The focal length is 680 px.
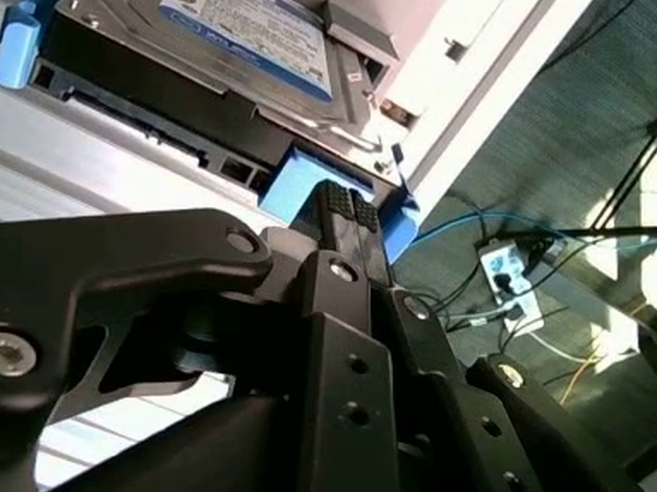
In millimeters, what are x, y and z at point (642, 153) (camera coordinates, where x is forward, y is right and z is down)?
(1272, 573, -169)

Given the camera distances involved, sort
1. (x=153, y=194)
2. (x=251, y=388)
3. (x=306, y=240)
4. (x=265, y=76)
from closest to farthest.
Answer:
1. (x=251, y=388)
2. (x=306, y=240)
3. (x=265, y=76)
4. (x=153, y=194)

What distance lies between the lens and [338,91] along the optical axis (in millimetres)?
227

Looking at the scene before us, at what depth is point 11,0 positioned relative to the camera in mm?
304

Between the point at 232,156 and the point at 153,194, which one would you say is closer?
the point at 232,156

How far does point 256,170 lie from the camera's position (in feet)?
0.613

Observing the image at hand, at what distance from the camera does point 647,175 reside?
129.6 cm

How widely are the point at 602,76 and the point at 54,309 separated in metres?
1.265

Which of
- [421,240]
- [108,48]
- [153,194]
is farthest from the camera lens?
[421,240]

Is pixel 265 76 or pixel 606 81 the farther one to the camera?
pixel 606 81

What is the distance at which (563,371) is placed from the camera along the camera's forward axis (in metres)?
1.523

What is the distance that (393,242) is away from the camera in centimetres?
18.8

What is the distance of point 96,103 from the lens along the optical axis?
175mm

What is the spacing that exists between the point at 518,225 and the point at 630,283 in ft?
0.930

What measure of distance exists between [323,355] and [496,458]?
0.026 meters

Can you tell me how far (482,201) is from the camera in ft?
4.299

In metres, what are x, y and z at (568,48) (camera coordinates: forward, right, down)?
(1.170, 0.402, -0.331)

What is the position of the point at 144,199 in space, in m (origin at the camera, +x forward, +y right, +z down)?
(0.361, -0.099, -0.025)

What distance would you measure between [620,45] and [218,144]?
1.161m

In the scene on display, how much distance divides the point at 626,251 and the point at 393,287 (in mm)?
1375

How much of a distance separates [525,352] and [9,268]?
4.938 ft

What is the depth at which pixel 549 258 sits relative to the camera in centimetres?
131.5
